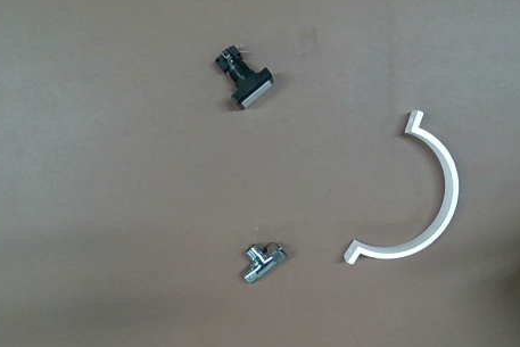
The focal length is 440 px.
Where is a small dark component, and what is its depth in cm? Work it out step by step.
Location: (252, 83)
Edges: (220, 54), (260, 95)
Span in the image = sqrt((260 - 220)^2 + (95 - 54)^2) = 57 px
Actual span ≈ 6.4 cm
Distance from the camera = focal length * actual span / span in the image = 440 * 6.4 / 57 = 49.4 cm
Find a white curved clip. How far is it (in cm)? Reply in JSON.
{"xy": [357, 248], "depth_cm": 52.9}
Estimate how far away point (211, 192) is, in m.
0.531
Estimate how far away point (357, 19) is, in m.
0.494
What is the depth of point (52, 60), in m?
0.500
